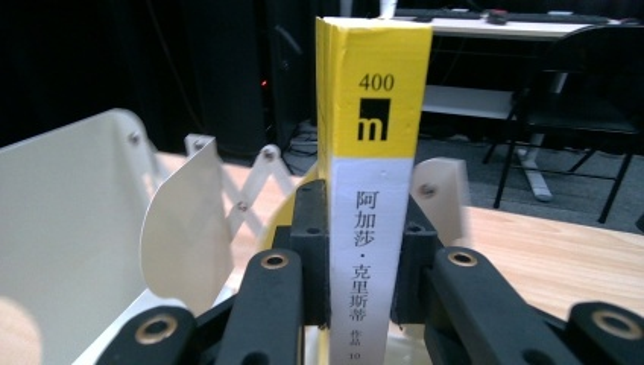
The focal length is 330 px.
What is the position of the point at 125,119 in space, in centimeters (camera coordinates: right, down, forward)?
(-15.1, -4.8, 25.2)

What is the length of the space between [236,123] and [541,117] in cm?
140.5

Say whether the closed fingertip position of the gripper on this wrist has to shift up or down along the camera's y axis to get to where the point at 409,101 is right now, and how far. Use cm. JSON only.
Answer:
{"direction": "up", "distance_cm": 2.1}

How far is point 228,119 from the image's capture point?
5.602 ft

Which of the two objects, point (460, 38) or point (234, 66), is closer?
point (234, 66)

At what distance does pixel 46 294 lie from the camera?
23.0 centimetres

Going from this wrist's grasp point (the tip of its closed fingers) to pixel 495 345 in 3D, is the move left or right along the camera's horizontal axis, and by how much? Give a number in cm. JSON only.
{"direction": "right", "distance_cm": 1.7}

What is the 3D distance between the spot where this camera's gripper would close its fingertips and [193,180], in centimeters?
15.5

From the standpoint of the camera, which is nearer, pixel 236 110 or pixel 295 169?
pixel 236 110

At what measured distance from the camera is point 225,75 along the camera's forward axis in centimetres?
158.4

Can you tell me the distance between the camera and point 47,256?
0.23 meters

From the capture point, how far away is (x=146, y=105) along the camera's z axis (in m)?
1.54

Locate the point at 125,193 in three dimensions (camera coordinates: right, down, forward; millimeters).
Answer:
(-165, 10, 277)

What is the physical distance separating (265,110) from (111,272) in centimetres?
149.2

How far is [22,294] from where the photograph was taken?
8.48 inches

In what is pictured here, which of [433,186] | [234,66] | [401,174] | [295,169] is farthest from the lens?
[295,169]

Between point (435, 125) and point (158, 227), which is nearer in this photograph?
point (158, 227)

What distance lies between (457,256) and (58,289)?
0.927 ft

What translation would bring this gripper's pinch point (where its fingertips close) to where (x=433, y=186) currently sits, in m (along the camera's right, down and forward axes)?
(0.059, -0.004, 0.088)

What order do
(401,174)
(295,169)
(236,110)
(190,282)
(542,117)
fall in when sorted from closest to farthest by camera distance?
1. (401,174)
2. (190,282)
3. (542,117)
4. (236,110)
5. (295,169)

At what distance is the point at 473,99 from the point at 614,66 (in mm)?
631

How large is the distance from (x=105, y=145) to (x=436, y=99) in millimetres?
1890

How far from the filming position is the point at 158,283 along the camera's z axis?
0.716ft

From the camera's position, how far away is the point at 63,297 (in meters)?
0.24

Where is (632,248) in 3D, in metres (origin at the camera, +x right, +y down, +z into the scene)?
(0.353, 0.075, 0.372)

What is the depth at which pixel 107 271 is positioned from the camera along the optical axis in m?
0.28

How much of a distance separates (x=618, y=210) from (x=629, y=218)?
2.30 inches
